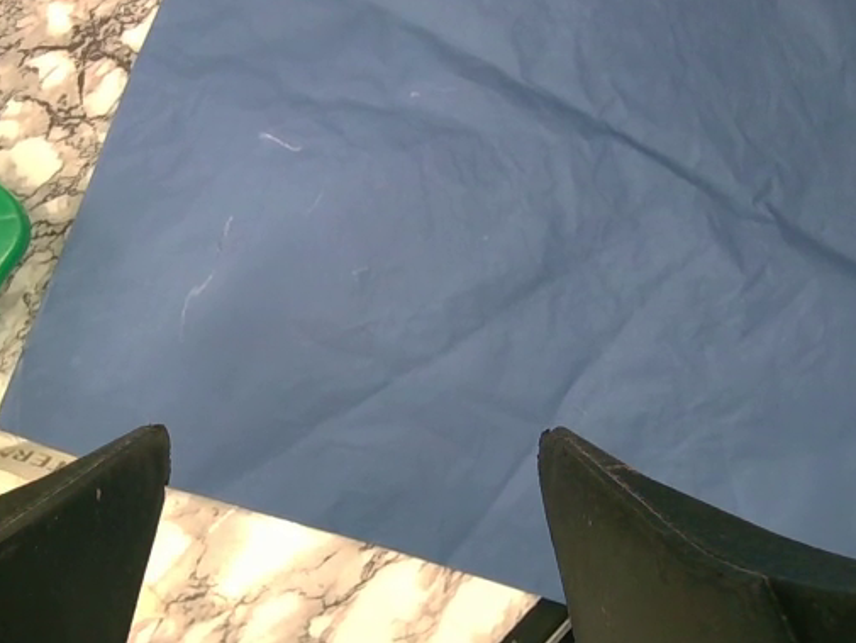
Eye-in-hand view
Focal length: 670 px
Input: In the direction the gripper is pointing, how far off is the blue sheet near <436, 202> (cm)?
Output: 21.4
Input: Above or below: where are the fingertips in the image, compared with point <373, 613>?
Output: above
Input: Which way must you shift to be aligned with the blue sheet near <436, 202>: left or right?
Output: right
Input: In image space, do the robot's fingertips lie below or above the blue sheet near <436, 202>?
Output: below
